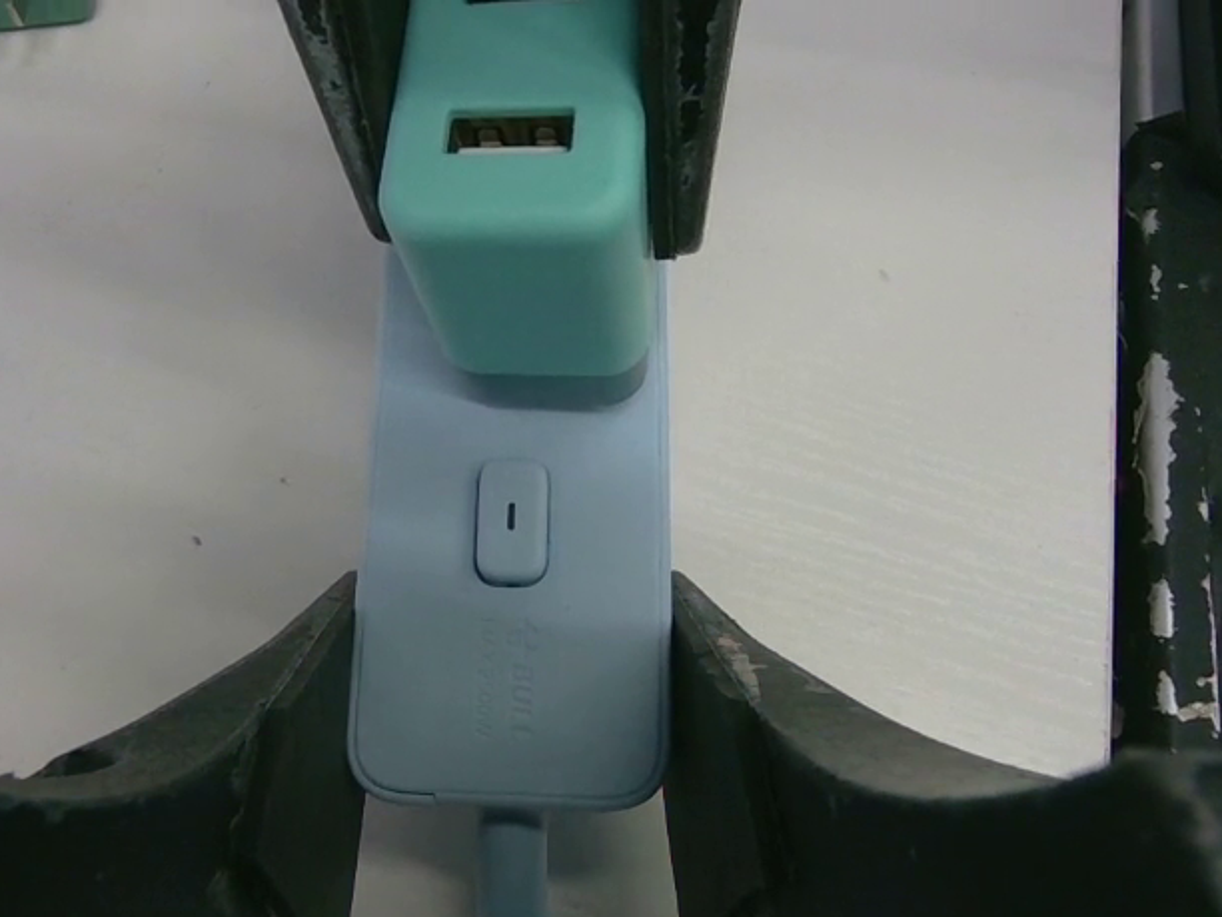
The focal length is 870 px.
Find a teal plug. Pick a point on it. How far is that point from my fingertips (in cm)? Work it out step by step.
Where the fingertips would meet: at (517, 590), depth ~ 14.9 cm
Teal plug: at (512, 178), depth ~ 8.1 cm
Forward = object depth - fingertip depth = 8.1 - 14.9 = -6.8 cm
Right of the fingertips ~ 0.0 cm
Down from the fingertips ~ -4.7 cm
Straight-line distance = sqrt(forward**2 + right**2 + down**2) = sqrt((-6.8)**2 + 0.0**2 + (-4.7)**2) = 8.3 cm
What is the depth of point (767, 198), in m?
0.212
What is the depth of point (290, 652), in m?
0.105
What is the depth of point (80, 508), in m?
0.174
